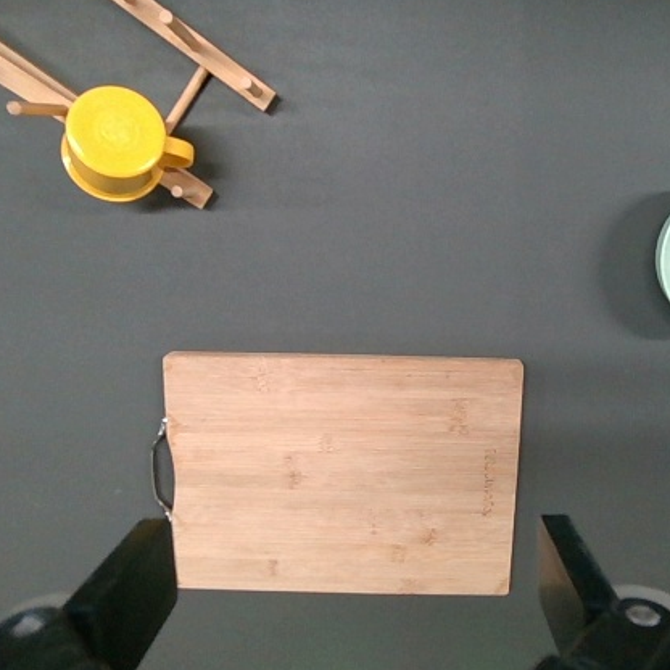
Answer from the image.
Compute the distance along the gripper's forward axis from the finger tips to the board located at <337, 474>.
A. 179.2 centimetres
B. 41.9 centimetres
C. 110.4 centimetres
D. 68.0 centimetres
B.
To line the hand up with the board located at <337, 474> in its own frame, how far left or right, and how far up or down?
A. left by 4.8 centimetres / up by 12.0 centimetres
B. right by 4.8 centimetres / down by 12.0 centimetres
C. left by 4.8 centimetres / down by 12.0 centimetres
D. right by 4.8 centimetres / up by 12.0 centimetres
C.
